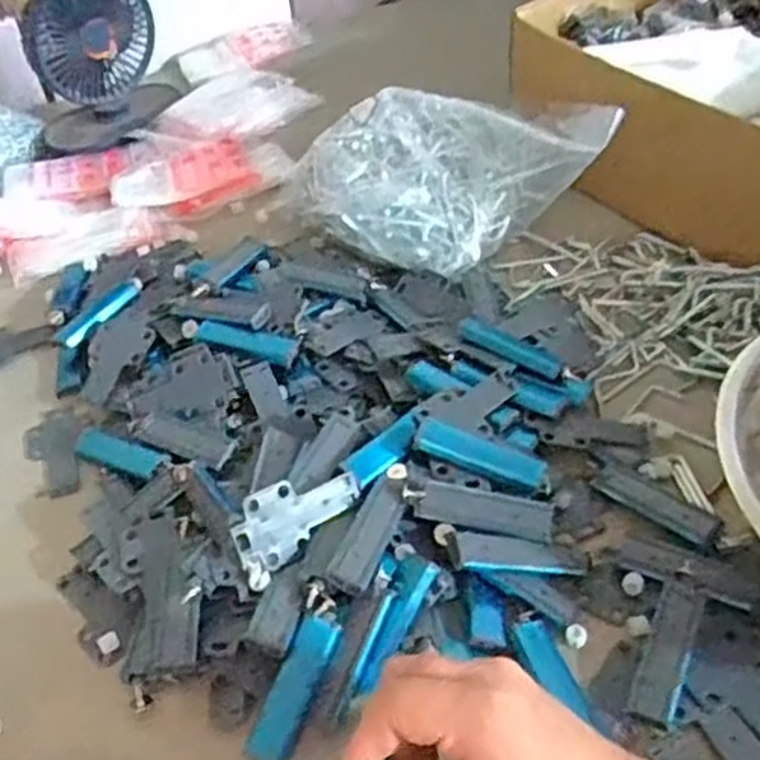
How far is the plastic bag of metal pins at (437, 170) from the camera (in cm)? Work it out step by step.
Endpoints: (291, 203), (622, 111)
Real size ≈ 26.6 cm
Size in pixels = sqrt((622 - 291)^2 + (203 - 111)^2) = 344 px
Focal length ≈ 880 px
Distance from the camera = focal length * real size / size in pixels = 880 * 26.6 / 344 = 68.0 cm
